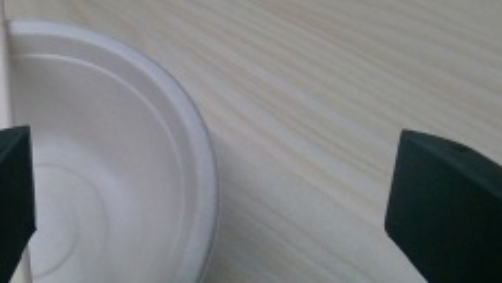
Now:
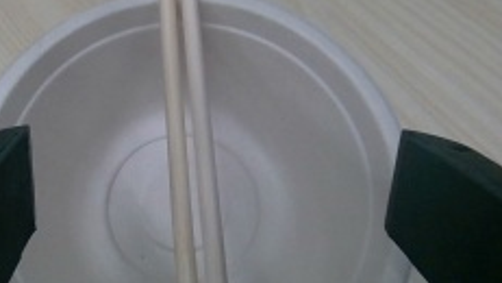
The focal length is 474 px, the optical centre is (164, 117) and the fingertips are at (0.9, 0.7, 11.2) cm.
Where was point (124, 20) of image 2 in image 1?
out of view
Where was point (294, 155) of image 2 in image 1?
[130, 164]
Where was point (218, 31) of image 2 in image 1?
[35, 59]
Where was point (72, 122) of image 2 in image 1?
out of view
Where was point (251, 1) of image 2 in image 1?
[59, 26]
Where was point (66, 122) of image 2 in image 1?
out of view
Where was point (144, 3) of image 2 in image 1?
out of view
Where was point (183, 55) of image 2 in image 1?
out of view
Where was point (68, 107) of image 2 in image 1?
out of view
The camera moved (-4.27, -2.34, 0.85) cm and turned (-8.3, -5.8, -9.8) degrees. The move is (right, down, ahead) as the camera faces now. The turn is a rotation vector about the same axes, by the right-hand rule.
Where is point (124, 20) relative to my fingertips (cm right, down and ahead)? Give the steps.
Match in image 1: out of view, so can't triangulate
Depth by eye ≈ 16.4 cm
Right of the camera = (x − centre x) × depth / focal length = (124 − 164) × 16.4 / 474 = -1.4 cm
Down from the camera = (y − centre y) × depth / focal length = (20 − 117) × 16.4 / 474 = -3.4 cm
From the fingertips = (right, down, depth) − fingertips = (-1.4, -3.4, 16.4) − (0.9, 0.7, 11.2) = (-2.3, -4.1, 5.2) cm
Between the fingers? no
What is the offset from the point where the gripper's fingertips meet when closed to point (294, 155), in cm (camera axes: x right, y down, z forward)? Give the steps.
Match in image 1: (130, 164)
Lens distortion: small
With the camera's turn undone = (130, 164) rotated by (8.3, 5.8, 9.8) degrees = (176, 93)
Parallax in x = 176 − 294 = -118 px
Pixels from centre = 176 − 164 = 12 px
Depth = (focal length × move right − pixels from centre × move ahead) / parallax = (474 × (-4.27) − 12 × 0.85) / (-118) = (-2023.98 − 10.2) / (-118) = -2034.18 / (-118) = 17.2 cm
Right of the camera = (x − centre x) × depth / focal length = (294 − 164) × 17.2 / 474 = 4.7 cm
Down from the camera = (y − centre y) × depth / focal length = (155 − 117) × 17.2 / 474 = 1.4 cm
From the fingertips = (right, down, depth) − fingertips = (4.7, 1.4, 17.2) − (0.9, 0.7, 11.2) = (3.8, 0.7, 6.0) cm
Between the fingers? no
